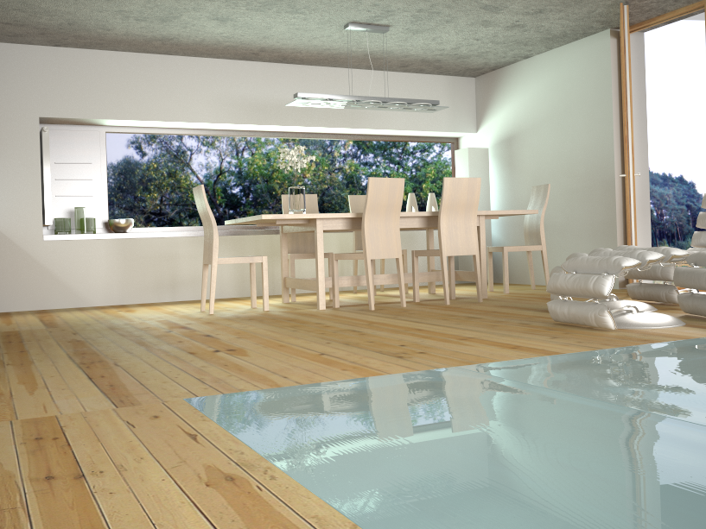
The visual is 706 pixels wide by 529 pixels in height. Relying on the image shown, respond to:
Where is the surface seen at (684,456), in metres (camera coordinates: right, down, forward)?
(0.76, 0.44, 1.78)

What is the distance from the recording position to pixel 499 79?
28.5 ft

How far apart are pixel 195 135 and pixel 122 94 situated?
3.19ft

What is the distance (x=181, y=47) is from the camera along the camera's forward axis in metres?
7.28

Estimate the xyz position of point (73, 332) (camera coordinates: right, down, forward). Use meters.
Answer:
(-1.80, 0.44, 4.95)

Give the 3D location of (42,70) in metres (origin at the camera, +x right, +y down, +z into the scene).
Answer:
(-2.88, -1.80, 7.03)

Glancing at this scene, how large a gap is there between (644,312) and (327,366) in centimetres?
209

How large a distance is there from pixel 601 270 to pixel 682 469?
2667 millimetres

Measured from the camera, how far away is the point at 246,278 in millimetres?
7907

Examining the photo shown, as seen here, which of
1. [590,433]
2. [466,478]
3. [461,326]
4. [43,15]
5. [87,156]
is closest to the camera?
[466,478]

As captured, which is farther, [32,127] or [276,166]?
[276,166]

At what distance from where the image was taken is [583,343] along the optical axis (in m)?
3.66

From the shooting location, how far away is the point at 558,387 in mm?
2622

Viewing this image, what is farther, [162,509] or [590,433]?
[590,433]

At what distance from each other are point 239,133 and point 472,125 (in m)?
2.79

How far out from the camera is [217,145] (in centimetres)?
819

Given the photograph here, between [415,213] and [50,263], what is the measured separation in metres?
3.44

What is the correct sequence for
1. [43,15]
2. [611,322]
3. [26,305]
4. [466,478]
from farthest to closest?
[26,305] → [43,15] → [611,322] → [466,478]

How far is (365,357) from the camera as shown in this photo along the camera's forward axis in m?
3.45

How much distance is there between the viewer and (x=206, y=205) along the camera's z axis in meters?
5.96

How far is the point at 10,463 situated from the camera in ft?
6.23

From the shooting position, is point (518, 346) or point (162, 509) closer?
point (162, 509)

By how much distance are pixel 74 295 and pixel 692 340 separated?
550 cm
